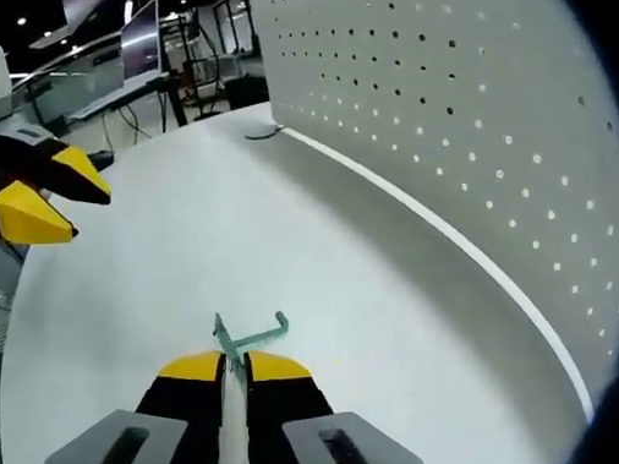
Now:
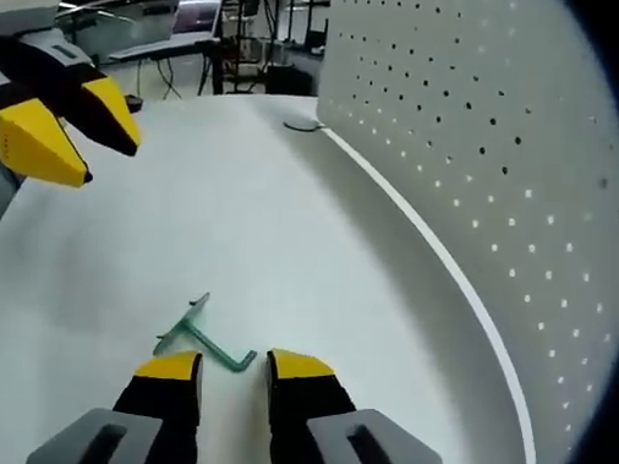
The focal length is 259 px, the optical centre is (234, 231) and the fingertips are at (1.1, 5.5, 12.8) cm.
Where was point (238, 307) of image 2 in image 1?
[246, 316]
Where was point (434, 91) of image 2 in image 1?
[384, 64]
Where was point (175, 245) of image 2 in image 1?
[176, 275]
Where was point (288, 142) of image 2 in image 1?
[253, 153]
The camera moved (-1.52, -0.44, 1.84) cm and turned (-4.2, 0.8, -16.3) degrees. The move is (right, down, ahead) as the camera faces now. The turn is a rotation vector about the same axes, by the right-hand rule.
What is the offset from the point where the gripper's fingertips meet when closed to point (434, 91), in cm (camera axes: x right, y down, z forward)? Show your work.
Match in image 1: (384, 64)
Lens distortion: too large to triangulate
Depth ≈ 14.7 cm
Right of the camera ≈ 17.3 cm
Down from the camera ≈ -12.1 cm
From the fingertips = (right, down, depth) - fingertips = (17.3, -12.1, 14.7) - (1.1, 5.5, 12.8) = (16.2, -17.6, 1.9) cm
Between the fingers? no
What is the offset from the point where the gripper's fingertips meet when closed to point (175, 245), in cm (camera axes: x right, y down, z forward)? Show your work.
Match in image 1: (176, 275)
Lens distortion: too large to triangulate
Depth ≈ 18.4 cm
Right of the camera = (x - centre x) * depth / focal length = (175 - 234) * 18.4 / 259 = -4.2 cm
Down from the camera = (y - centre y) * depth / focal length = (245 - 231) * 18.4 / 259 = 1.0 cm
From the fingertips = (right, down, depth) - fingertips = (-4.2, 1.0, 18.4) - (1.1, 5.5, 12.8) = (-5.3, -4.5, 5.6) cm
Between the fingers? no
